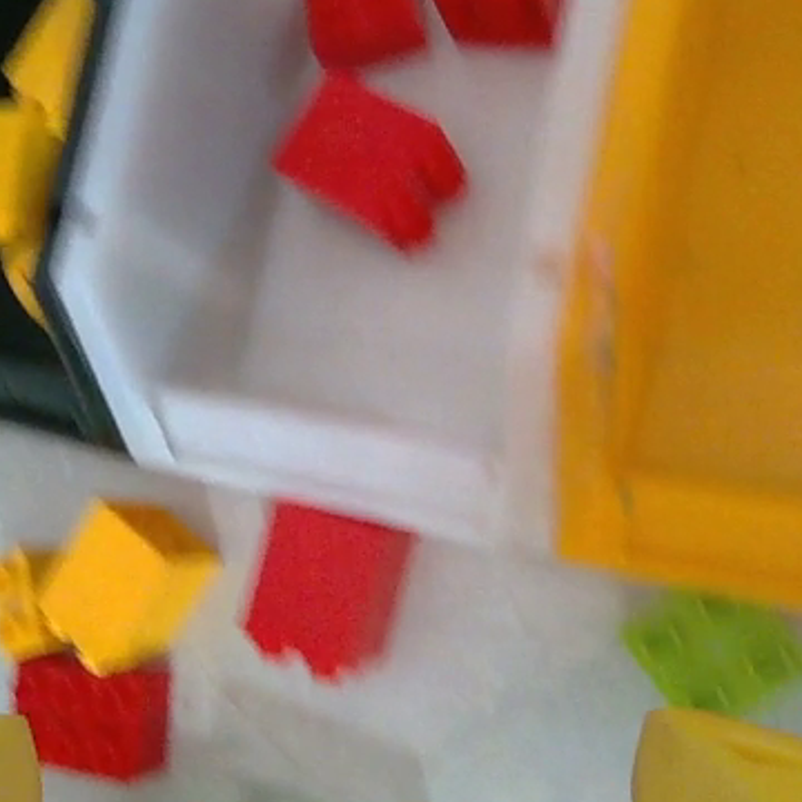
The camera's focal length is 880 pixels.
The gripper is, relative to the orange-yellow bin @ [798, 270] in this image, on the left.
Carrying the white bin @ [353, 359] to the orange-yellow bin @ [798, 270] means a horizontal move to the right in the frame.
